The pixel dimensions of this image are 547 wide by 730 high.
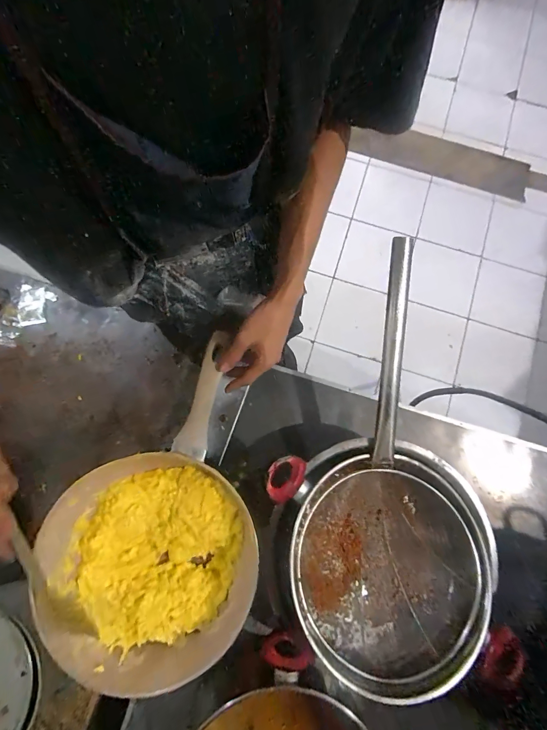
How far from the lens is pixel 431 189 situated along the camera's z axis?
56.49 inches

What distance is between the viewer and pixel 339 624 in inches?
21.73

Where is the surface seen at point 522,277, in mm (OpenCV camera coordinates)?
(1001, -350, 1355)

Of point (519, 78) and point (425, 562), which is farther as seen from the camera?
point (519, 78)

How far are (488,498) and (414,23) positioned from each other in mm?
742

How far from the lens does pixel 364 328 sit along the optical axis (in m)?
1.381

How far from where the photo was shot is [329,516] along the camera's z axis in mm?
597

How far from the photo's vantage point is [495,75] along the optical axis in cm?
153.5

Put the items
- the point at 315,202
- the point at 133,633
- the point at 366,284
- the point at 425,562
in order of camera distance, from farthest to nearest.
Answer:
the point at 366,284 > the point at 425,562 > the point at 133,633 > the point at 315,202

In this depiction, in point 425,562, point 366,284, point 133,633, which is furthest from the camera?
point 366,284

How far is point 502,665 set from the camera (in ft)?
1.841

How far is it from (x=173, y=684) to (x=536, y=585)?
63.7 centimetres

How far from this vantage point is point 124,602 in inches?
19.22

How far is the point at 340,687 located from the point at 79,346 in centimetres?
80.3

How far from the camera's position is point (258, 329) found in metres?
0.442

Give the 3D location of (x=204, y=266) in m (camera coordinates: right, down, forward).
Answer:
(-0.090, -0.130, 0.442)

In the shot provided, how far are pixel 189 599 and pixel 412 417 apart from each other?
0.520m

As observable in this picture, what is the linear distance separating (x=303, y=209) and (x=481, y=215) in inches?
55.48

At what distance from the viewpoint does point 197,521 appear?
1.650ft

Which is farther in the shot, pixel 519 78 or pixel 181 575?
pixel 519 78

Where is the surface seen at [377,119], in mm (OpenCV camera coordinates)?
(100, -237, 326)

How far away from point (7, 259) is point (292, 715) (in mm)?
1062

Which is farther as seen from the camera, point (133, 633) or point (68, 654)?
point (133, 633)
